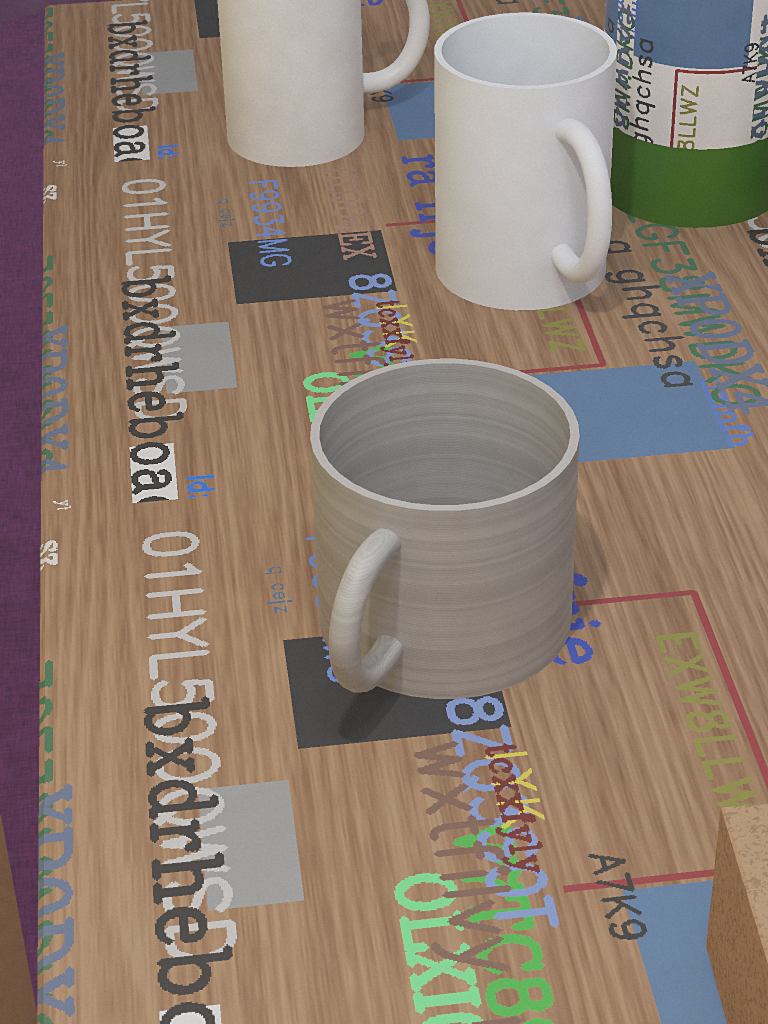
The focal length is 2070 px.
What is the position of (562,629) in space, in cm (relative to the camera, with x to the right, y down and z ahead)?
(6.1, 4.0, 71.4)

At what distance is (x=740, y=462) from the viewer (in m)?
0.807

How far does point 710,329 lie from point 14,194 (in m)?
2.208

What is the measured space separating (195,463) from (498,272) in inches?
6.64

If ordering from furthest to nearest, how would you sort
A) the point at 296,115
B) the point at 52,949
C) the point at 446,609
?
1. the point at 296,115
2. the point at 446,609
3. the point at 52,949

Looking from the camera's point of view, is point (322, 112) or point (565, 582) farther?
point (322, 112)

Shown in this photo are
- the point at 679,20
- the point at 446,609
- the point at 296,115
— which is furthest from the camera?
the point at 296,115

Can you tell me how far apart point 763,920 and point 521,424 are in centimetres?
23.5

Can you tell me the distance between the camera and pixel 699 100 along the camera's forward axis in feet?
3.016

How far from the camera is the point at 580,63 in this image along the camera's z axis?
90.0cm

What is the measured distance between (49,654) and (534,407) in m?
0.189

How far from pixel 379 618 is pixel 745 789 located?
0.131 metres

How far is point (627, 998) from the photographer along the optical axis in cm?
59.5

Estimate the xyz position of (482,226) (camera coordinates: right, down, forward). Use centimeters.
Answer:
(4.2, -12.2, 88.2)

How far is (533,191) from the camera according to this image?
86.7cm

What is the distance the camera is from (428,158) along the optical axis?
3.341 ft

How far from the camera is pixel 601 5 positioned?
1164 mm

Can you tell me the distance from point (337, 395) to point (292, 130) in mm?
331

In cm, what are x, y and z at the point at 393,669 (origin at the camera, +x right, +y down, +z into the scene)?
(0.3, 5.3, 69.7)

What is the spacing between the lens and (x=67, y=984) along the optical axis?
603mm

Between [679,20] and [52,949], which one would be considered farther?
[679,20]

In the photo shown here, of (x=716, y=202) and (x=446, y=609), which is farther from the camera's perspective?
(x=716, y=202)

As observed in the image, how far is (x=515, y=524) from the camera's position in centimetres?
66.3
